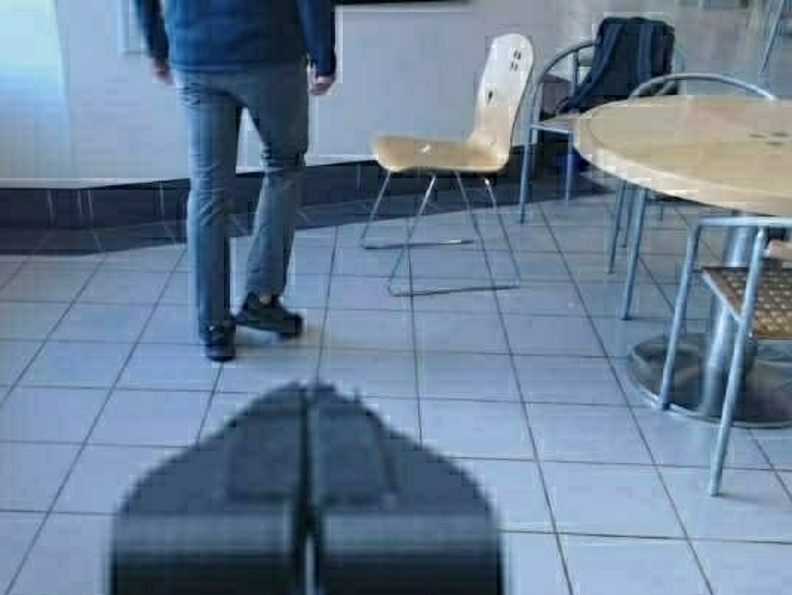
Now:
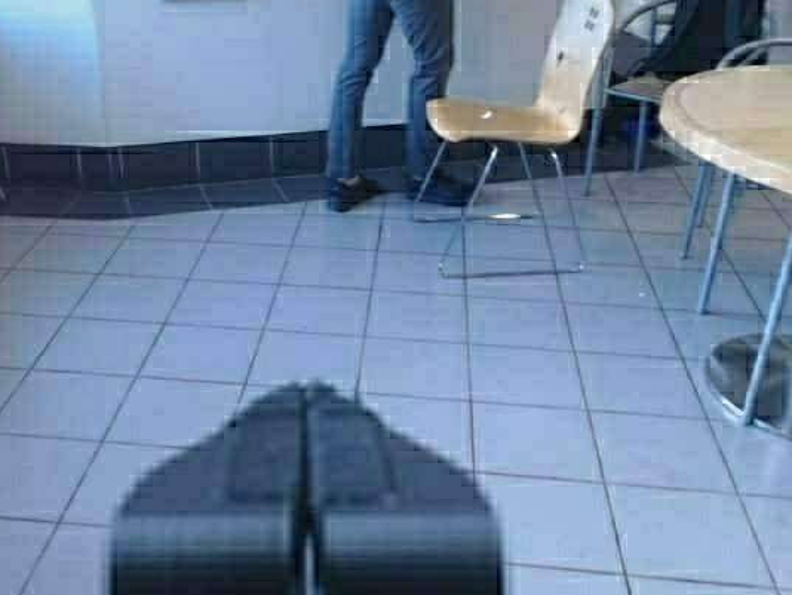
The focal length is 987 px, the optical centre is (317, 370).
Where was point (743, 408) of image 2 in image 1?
[660, 395]
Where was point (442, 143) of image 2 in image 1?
[386, 177]
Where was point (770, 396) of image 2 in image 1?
[688, 386]
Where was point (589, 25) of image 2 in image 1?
[514, 66]
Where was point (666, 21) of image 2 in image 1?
[586, 63]
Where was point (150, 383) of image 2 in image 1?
[126, 394]
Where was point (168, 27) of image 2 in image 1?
[131, 77]
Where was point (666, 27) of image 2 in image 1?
[587, 68]
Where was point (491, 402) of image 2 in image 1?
[439, 399]
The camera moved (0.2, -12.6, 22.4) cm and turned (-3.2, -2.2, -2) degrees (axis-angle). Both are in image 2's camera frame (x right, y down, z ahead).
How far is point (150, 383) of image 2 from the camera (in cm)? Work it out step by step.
Same point in image 1: (126, 394)
Lens distortion: small
With the camera's turn undone = (126, 394) rotated by (3.2, 2.2, 2) degrees = (165, 333)
Disparity in y = 333 - 383 = -50 px
Pixels from centre = 333 - 370 = -37 px
Depth = (focal length * move down - pixels from centre * move ahead) / disparity = (987 * (-12.6) - (-37) * 22.4) / (-50) = (-12436.2 - (-828.8)) / (-50) = -11607.4 / (-50) = 232.1 cm
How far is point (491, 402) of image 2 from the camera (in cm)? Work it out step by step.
Same point in image 1: (439, 399)
Lens distortion: small
With the camera's turn undone = (439, 399) rotated by (3.2, 2.2, 2) degrees = (478, 349)
Disparity in y = 349 - 402 = -53 px
Pixels from centre = 349 - 370 = -21 px
Depth = (focal length * move down - pixels from centre * move ahead) / disparity = (987 * (-12.6) - (-21) * 22.4) / (-53) = (-12436.2 - (-470.4)) / (-53) = -11965.8 / (-53) = 225.8 cm
